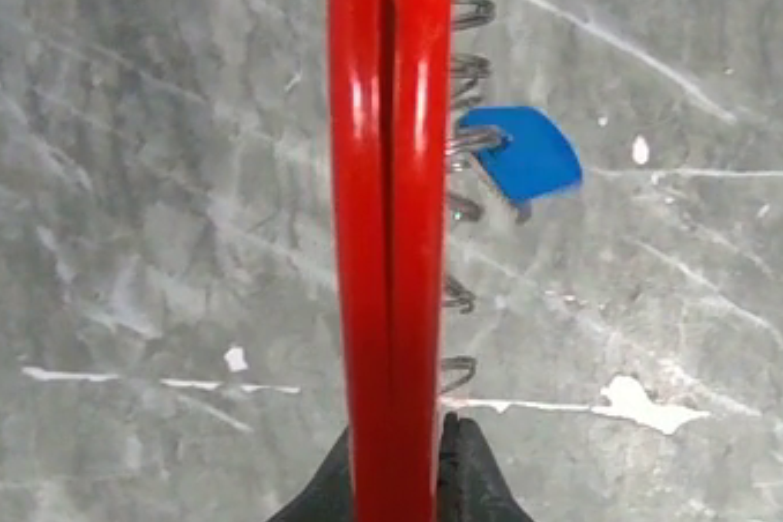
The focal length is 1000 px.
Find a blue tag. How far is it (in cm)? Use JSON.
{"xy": [532, 169], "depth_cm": 31.1}
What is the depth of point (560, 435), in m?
0.327
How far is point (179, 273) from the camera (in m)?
0.302
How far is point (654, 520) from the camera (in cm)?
33.6
